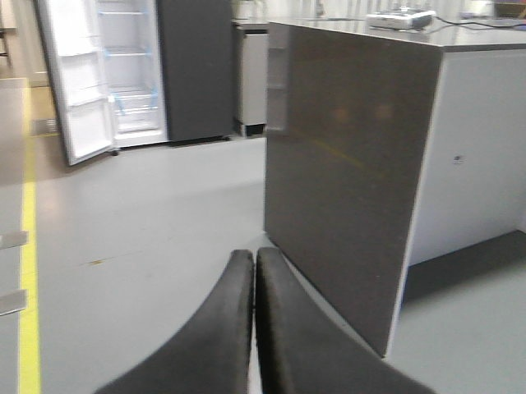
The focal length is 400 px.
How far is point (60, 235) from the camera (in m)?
1.825
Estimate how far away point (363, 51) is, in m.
1.083
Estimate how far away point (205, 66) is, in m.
2.768
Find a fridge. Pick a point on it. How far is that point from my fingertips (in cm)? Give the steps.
Where the fingertips would meet: pixel (253, 280), depth ~ 12.0 cm
Fridge: pixel (113, 55), depth ~ 264.1 cm
Ahead = object depth - fingertip depth = 264.1 - 12.0 = 252.1 cm
Right of the fingertips ~ -90.0 cm
Down from the fingertips ~ -83.2 cm
Distance = sqrt(ahead**2 + right**2 + down**2) = sqrt(252.1**2 + (-90.0)**2 + (-83.2)**2) = 280.3 cm
